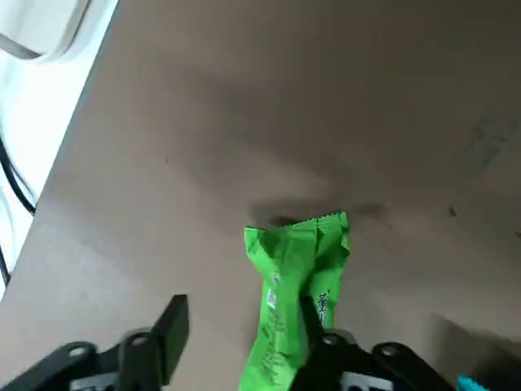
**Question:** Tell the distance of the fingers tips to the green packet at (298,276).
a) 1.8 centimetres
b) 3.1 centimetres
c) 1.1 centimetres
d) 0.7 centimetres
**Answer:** b

